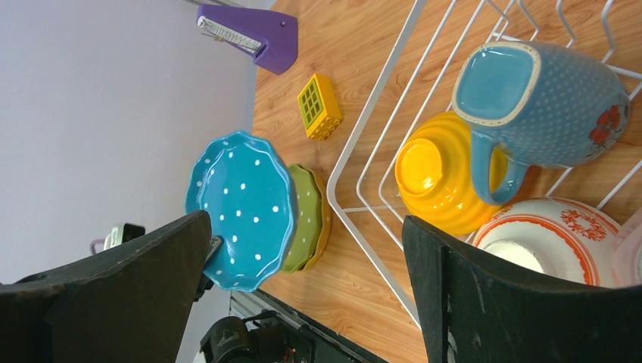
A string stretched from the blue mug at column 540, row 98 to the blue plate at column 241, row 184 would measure 32 cm.
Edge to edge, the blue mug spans 10 cm.
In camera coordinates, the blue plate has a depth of 41 cm.
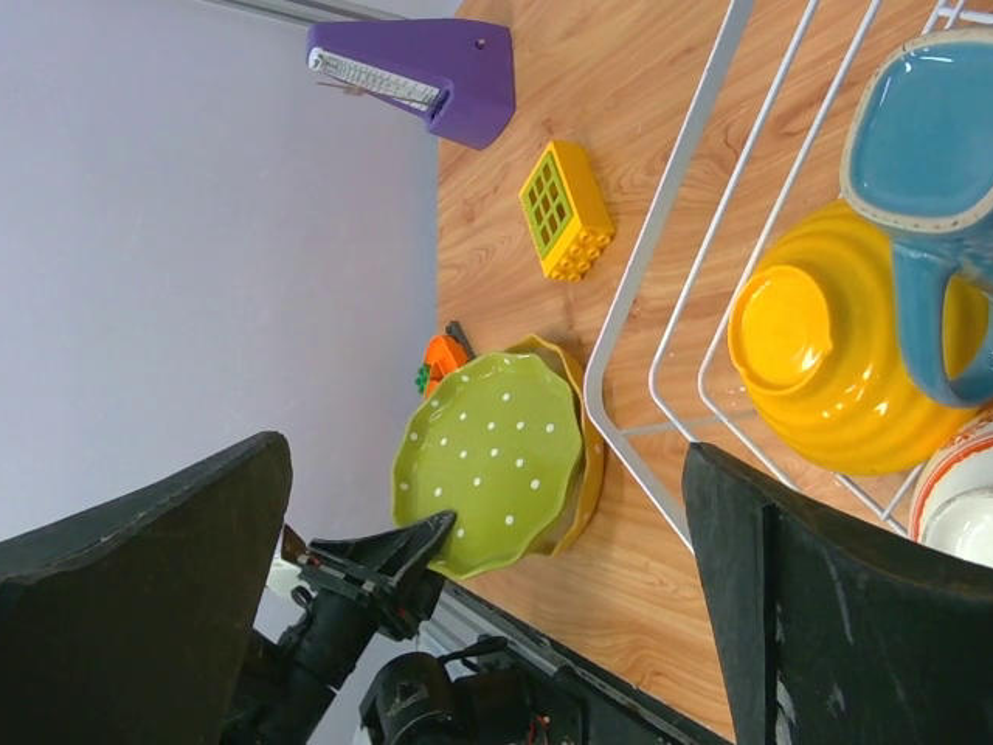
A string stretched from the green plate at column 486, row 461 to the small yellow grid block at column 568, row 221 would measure 21 cm.
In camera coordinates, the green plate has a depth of 58 cm.
